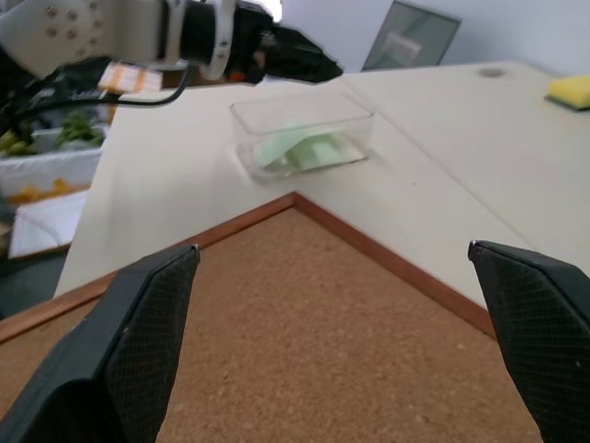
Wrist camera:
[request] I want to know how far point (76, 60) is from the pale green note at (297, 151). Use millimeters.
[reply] It comes to 224 millimeters.
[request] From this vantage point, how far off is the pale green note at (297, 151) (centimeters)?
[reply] Estimated at 43.3 centimeters.
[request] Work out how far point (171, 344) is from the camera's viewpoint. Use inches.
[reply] Estimated at 3.2 inches.
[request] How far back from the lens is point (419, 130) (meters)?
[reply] I'd say 0.539 meters.
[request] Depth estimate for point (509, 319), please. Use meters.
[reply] Estimated at 0.086 meters.
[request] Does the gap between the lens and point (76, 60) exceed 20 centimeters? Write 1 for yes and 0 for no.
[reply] 1
